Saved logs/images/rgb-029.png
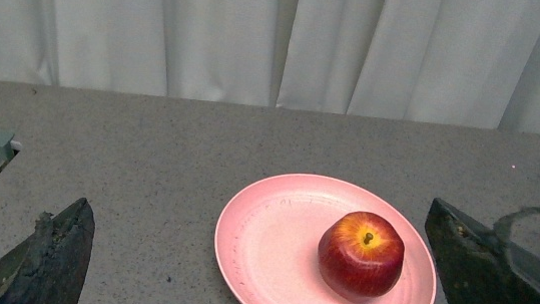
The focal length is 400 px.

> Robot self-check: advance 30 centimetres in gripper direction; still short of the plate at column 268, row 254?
no
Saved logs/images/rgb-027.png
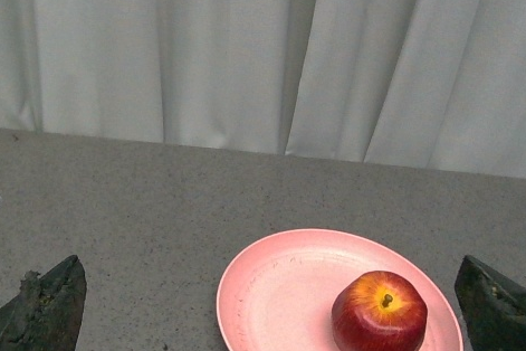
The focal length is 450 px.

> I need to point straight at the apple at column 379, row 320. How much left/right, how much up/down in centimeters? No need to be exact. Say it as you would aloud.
twelve centimetres right; twenty-one centimetres down
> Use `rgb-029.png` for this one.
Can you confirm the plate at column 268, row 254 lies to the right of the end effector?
yes
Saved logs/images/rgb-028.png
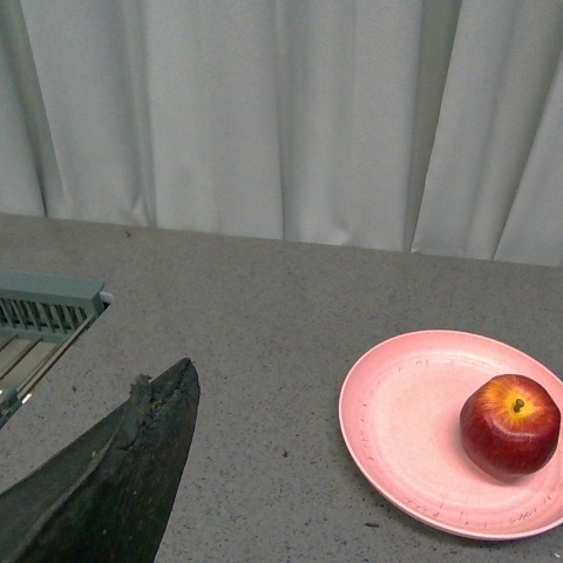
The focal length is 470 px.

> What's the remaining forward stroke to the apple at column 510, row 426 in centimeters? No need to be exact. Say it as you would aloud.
eighteen centimetres
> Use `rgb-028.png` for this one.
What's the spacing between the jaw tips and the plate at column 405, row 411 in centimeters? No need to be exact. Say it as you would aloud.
thirty-seven centimetres
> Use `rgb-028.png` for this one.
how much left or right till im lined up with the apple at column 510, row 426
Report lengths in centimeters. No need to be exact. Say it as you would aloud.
twelve centimetres right
